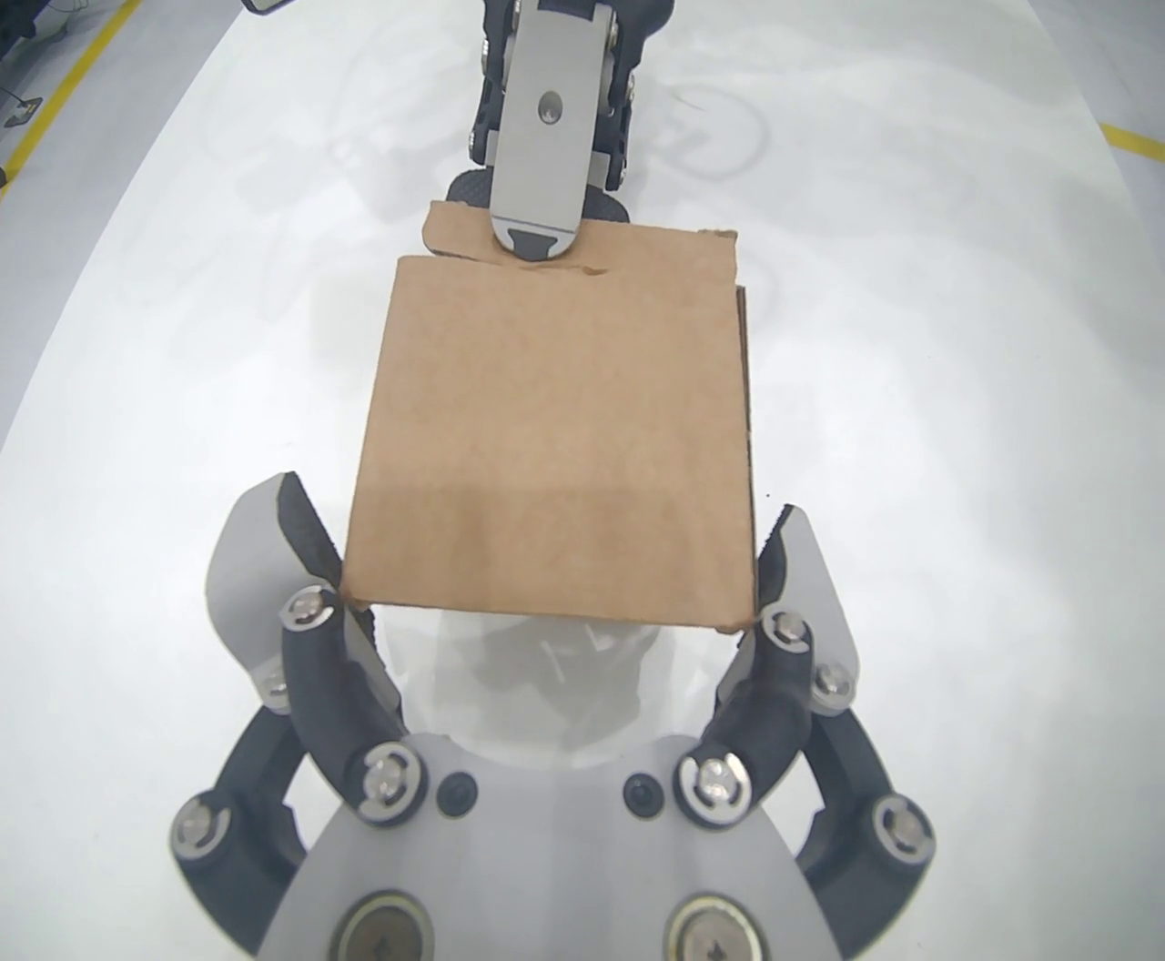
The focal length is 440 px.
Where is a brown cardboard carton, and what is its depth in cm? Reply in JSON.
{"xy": [555, 440], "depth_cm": 9.4}
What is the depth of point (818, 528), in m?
0.17
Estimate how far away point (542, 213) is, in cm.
9.4
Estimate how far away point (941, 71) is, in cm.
24.5
